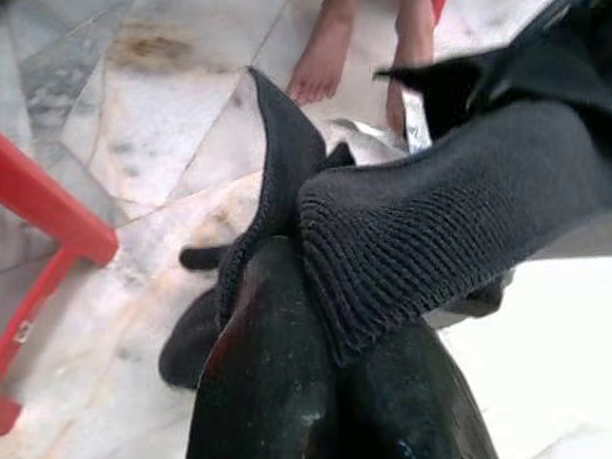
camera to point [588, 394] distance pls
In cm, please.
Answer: 75.6
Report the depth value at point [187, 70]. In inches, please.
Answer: 34.0
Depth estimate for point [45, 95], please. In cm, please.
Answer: 80.8
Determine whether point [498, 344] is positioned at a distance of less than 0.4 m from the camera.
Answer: No.
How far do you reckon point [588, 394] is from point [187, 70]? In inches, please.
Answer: 31.9
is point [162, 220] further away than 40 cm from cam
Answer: Yes.
